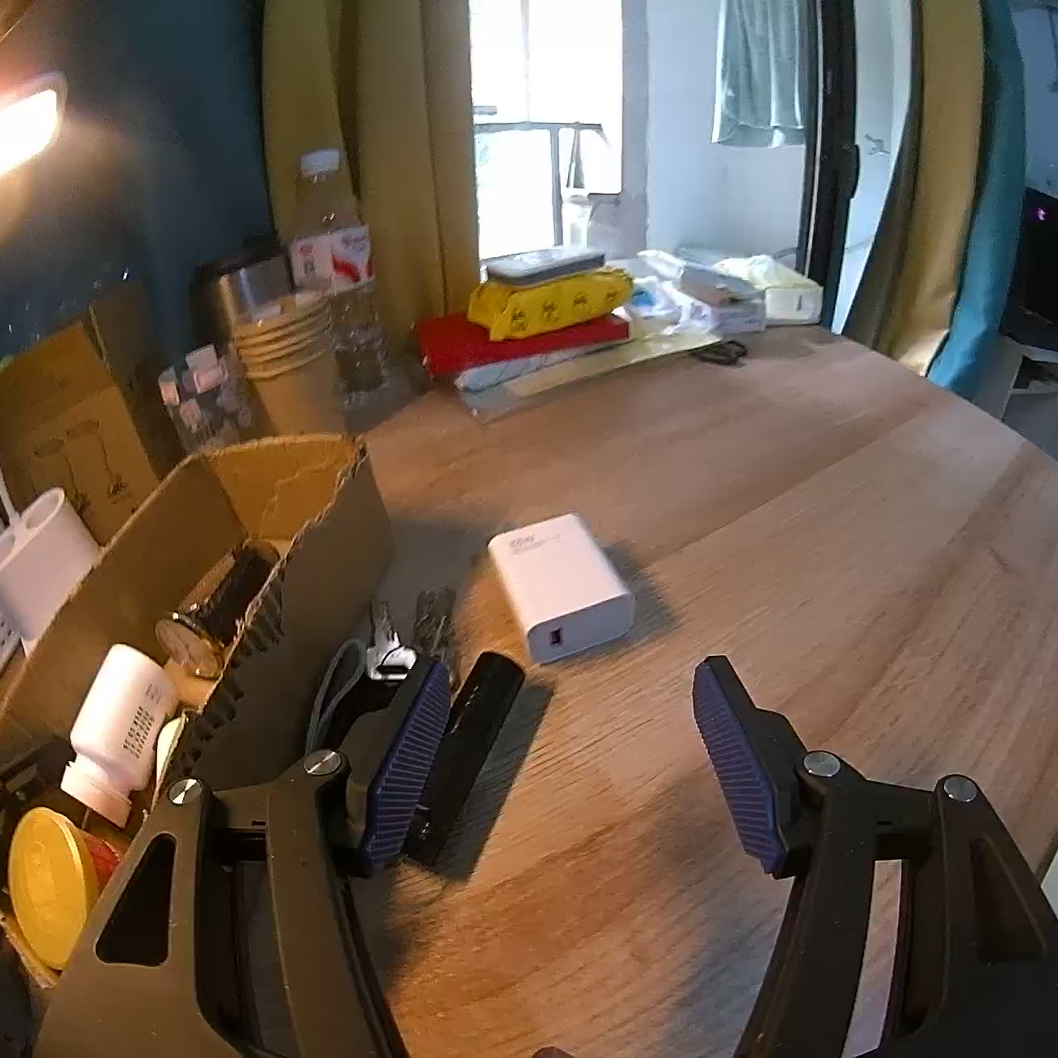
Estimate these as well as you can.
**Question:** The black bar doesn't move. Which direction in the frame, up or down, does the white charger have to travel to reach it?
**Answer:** down

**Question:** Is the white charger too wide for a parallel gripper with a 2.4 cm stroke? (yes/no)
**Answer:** yes

